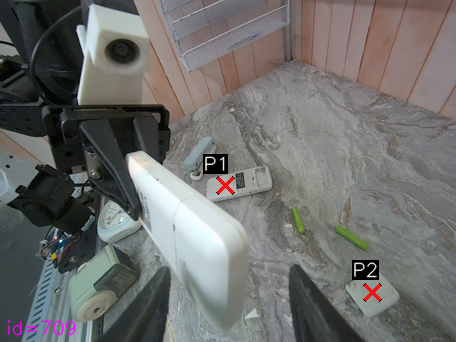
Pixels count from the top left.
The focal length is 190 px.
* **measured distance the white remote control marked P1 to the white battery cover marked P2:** 26cm
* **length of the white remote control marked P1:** 13cm
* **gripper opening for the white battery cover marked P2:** 5cm
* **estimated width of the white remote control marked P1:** 5cm
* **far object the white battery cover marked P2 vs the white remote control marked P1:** the white remote control
